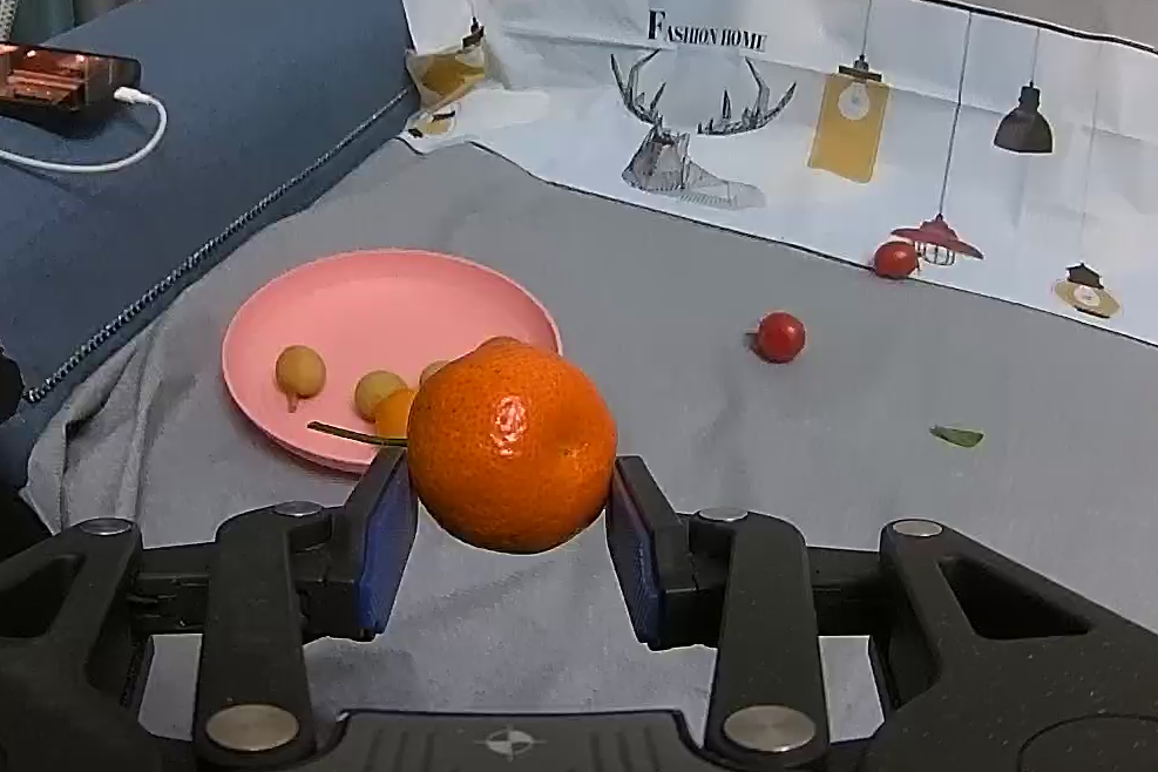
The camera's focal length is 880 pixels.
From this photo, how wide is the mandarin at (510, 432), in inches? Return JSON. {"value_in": 1.3}
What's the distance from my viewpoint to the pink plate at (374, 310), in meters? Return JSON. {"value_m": 0.558}
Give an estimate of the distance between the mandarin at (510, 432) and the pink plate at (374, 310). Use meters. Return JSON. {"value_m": 0.436}
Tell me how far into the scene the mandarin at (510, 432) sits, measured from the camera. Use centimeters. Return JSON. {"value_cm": 13.1}
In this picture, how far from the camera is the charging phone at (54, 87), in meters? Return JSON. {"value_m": 0.458}
